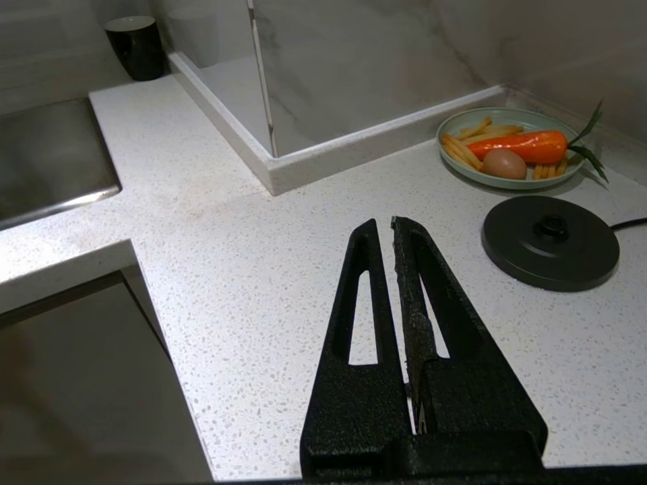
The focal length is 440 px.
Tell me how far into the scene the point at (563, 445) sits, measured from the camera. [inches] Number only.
12.0
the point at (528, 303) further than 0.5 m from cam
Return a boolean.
false
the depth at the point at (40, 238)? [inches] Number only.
20.9
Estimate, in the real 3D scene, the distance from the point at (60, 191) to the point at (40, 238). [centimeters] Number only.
9.9
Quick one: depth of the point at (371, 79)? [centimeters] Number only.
55.1
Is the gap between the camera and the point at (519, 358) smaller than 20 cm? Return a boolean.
false
